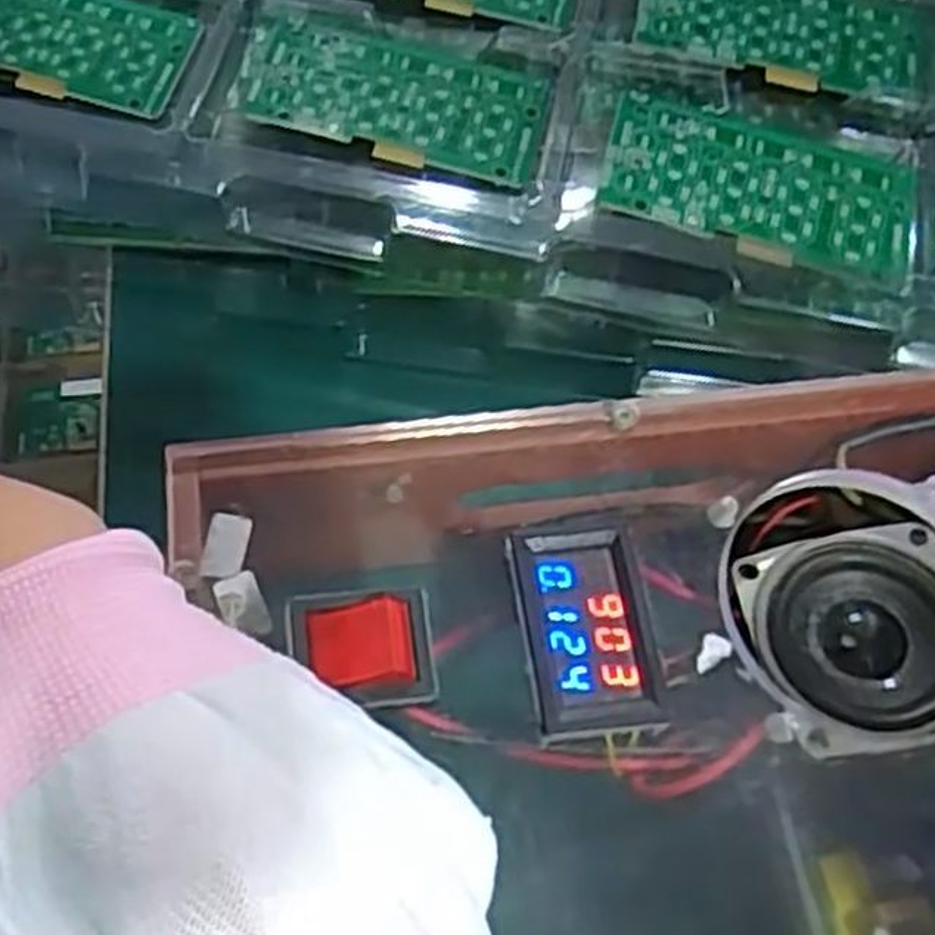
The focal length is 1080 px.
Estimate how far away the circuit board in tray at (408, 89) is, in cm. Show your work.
Endpoints: (241, 59), (541, 141)
True size ≈ 10.4 cm
Apparent size = √((541 - 241)² + (141 - 59)²) = 311 px
Distance = focal length · true size / apparent size = 1080 · 10.4 / 311 = 36.1 cm
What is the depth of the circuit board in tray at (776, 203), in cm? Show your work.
Endpoints: (607, 143), (917, 230)
True size ≈ 10.0 cm
Apparent size = √((917 - 607)² + (230 - 143)²) = 322 px
Distance = focal length · true size / apparent size = 1080 · 10.0 / 322 = 33.5 cm
